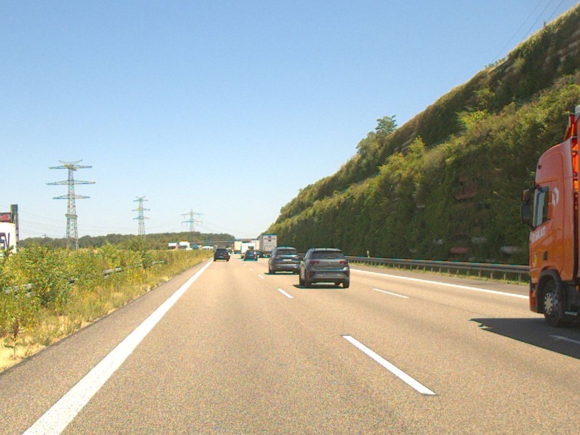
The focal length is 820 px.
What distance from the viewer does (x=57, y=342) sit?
13044mm

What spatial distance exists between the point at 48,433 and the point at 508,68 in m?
68.7

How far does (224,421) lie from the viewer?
729 cm

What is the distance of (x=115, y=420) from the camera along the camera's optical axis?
7.24 metres

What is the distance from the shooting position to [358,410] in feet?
25.7

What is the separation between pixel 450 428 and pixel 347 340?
682cm

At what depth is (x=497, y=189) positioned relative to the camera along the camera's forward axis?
167ft

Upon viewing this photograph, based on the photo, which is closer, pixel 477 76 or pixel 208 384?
pixel 208 384

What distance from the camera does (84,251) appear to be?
25.3m

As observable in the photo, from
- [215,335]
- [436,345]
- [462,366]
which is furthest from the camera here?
[215,335]

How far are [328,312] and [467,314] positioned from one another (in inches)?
130

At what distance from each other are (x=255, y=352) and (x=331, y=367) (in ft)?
5.94

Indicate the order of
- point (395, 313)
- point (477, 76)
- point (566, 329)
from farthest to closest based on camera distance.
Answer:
point (477, 76), point (395, 313), point (566, 329)

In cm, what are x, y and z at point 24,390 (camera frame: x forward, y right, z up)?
(868, -286, -178)

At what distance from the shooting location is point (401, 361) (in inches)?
448

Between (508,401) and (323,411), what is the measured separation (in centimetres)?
198

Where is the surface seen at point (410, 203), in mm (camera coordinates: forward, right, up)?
(74318, 10680, 1105)

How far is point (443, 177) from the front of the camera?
6493 cm

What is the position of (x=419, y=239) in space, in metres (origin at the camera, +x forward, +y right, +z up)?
(68.46, 10.59, -1.78)

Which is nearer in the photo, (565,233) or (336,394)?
(336,394)

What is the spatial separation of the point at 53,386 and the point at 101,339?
472 cm

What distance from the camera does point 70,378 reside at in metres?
9.52
